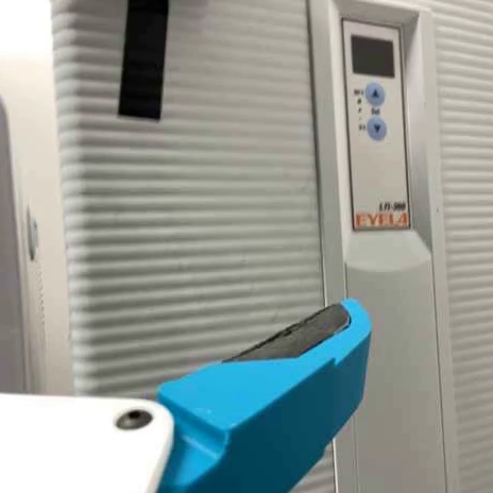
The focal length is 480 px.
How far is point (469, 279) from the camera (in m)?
0.21
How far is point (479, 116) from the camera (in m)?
0.22
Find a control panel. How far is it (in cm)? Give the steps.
Position in the image: (377, 175)
Edge pixels: (370, 24), (381, 229)
Span in the image = sqrt((381 - 370)**2 + (229 - 24)**2) = 205 px
Actual span ~ 8.8 cm
Distance = focal length * actual span / span in the image = 480 * 8.8 / 205 = 20.6 cm
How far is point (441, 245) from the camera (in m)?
0.21
